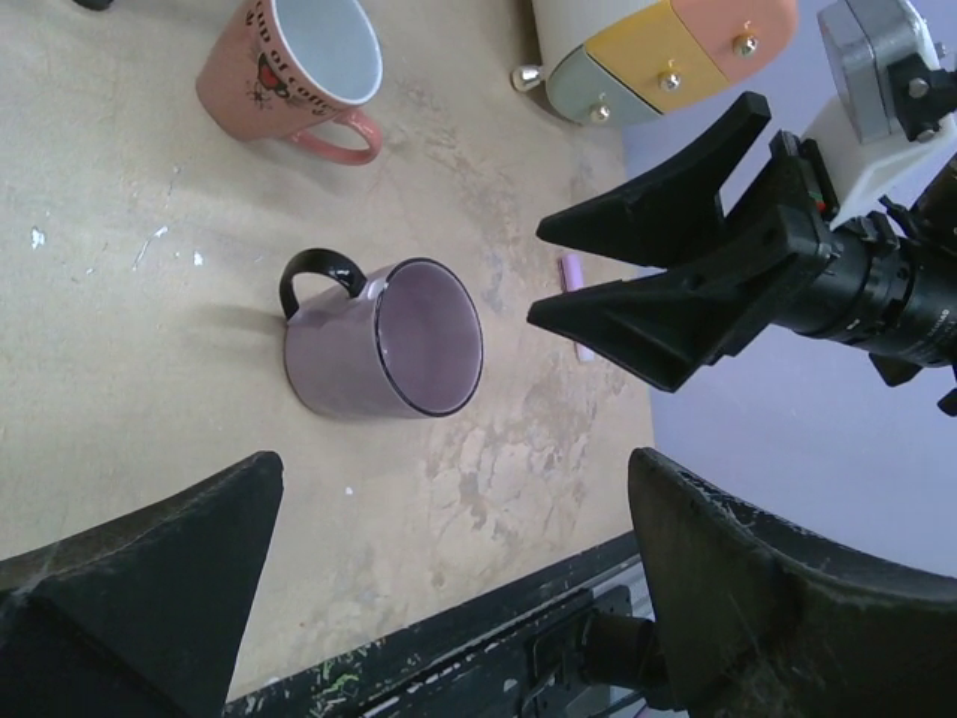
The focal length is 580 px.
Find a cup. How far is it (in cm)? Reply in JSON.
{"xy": [293, 66], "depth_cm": 26.9}
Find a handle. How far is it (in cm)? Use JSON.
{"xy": [326, 262], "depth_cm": 28.9}
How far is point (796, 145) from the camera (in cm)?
25.2
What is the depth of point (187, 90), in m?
0.32
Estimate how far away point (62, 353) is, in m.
0.25
